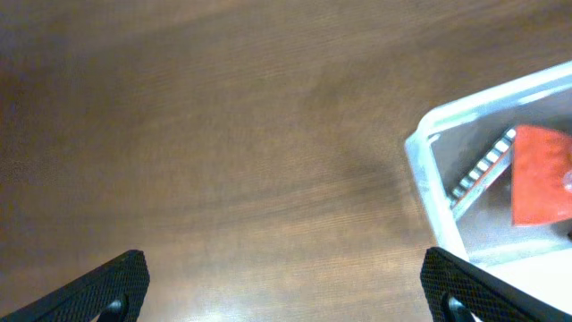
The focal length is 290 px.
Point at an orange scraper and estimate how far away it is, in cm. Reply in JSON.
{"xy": [542, 144], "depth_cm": 27.4}
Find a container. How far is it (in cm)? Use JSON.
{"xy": [511, 250], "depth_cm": 30.1}
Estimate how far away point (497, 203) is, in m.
0.30
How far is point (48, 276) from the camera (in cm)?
39.2
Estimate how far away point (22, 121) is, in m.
0.41
